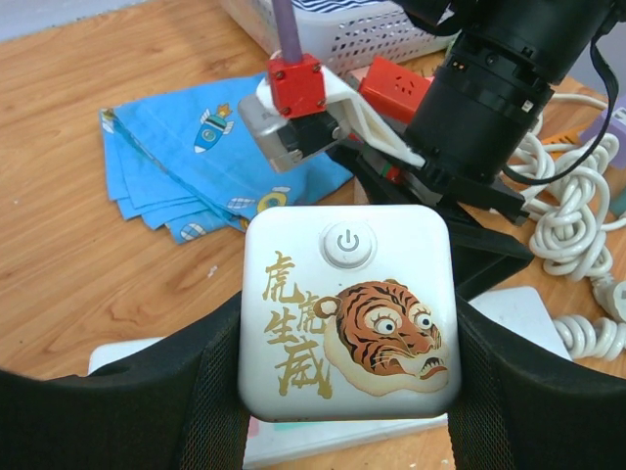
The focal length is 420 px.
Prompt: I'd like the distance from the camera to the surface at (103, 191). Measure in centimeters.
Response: 35.8cm

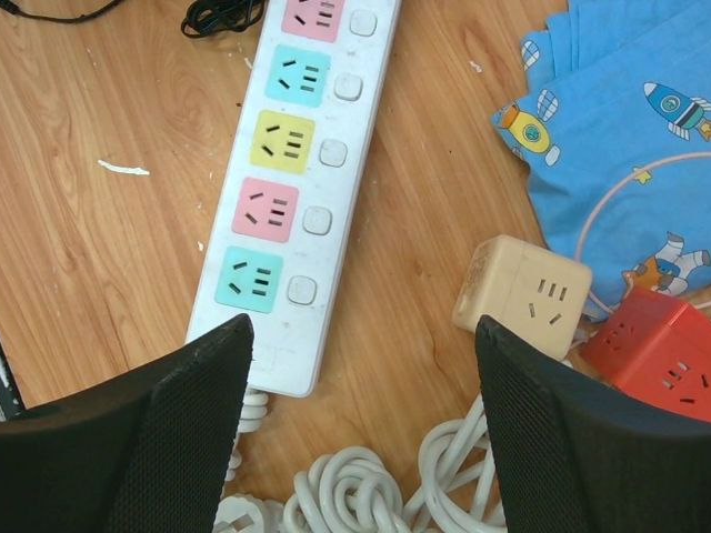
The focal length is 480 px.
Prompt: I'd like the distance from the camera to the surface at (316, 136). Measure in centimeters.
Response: 28.7cm

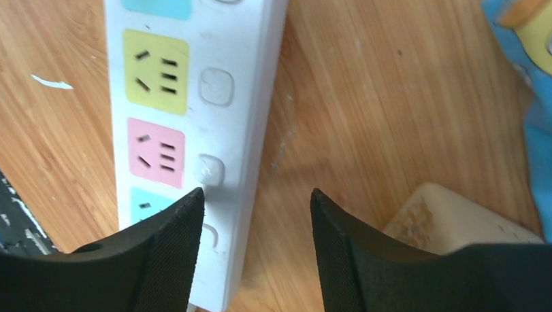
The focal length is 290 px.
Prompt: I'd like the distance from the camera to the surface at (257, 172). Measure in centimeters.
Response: 16.4cm

